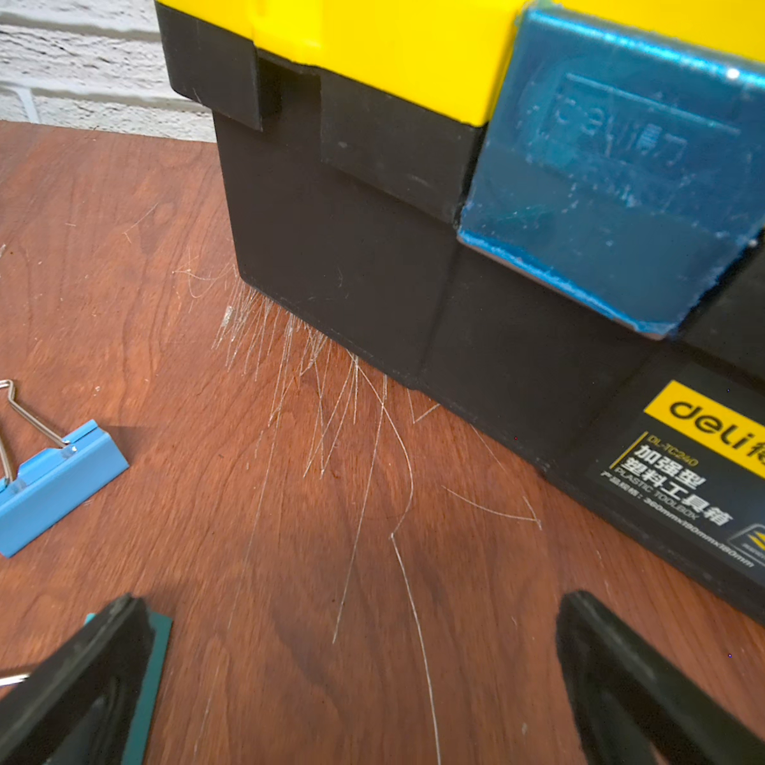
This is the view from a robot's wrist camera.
Q1. If someone wants to set a spoon beside the blue clip at [47, 486] on the side opposite the gripper, which side, left or right, in the camera's view should they use?
A1. left

Q2. If this photo were printed across a two-page spread, which page would the blue clip at [47, 486] be on, right or left?
A2. left

